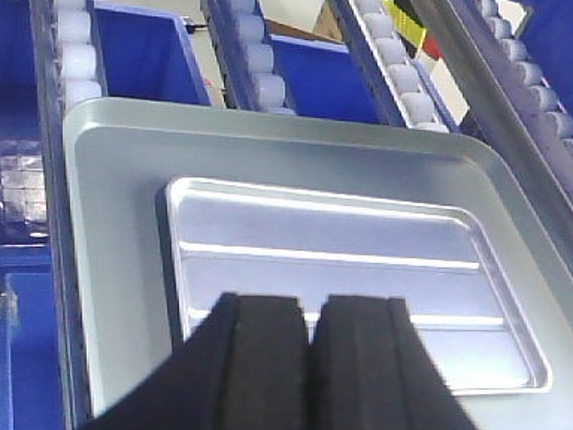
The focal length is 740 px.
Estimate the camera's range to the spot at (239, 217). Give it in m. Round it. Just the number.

0.43

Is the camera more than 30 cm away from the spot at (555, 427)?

Yes

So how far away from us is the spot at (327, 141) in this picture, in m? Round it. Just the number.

0.51

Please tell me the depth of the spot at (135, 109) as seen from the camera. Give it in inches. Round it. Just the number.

17

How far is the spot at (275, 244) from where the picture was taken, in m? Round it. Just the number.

0.43

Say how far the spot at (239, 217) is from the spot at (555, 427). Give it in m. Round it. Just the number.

0.22

